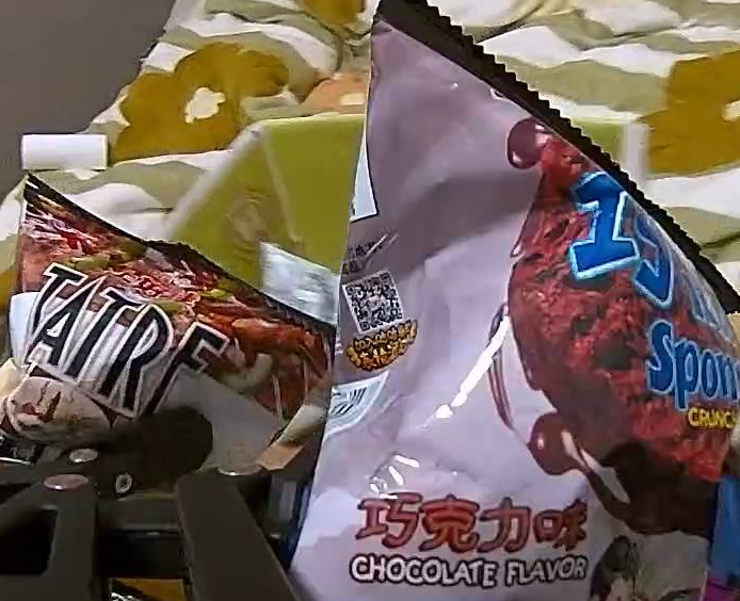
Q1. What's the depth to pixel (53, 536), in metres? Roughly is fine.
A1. The depth is 0.08 m.

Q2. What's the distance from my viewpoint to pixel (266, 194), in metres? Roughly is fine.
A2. Roughly 0.49 m from the viewpoint.

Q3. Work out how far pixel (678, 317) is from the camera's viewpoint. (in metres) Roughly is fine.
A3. Looks like 0.10 m.

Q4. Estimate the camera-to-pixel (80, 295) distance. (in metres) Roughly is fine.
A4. 0.22 m.

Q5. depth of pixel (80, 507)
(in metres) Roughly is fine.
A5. 0.09 m.

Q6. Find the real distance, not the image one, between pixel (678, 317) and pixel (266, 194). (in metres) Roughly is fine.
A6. approx 0.41 m

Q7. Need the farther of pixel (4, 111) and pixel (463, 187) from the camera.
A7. I'd go with pixel (4, 111).

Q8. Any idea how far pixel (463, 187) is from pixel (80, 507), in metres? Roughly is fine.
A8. About 0.07 m.

